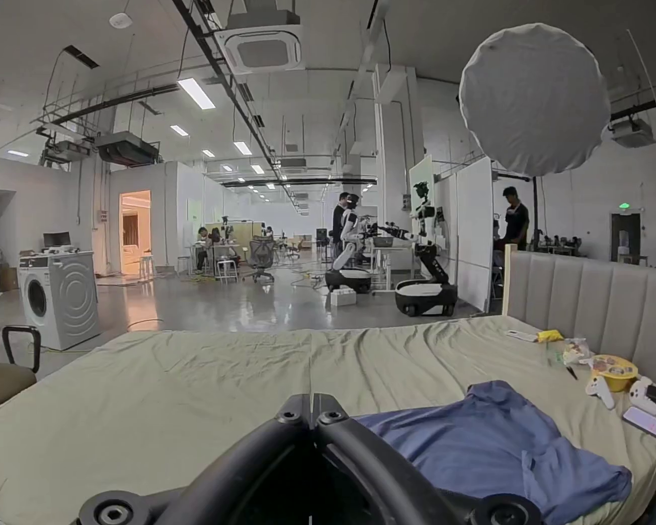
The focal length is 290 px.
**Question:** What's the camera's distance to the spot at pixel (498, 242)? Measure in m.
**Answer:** The spot at pixel (498, 242) sits about 3.789 meters away.

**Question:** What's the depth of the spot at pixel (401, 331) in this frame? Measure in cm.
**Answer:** Close to 122.5 centimeters.

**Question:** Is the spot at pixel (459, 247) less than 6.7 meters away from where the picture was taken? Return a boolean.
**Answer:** True

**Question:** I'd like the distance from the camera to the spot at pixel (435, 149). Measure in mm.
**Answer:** Estimated at 6876 millimeters.

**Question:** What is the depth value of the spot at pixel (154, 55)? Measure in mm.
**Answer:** Looks like 4444 millimeters.

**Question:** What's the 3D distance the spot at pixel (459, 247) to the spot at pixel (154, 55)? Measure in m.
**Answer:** They're about 7.106 meters apart.

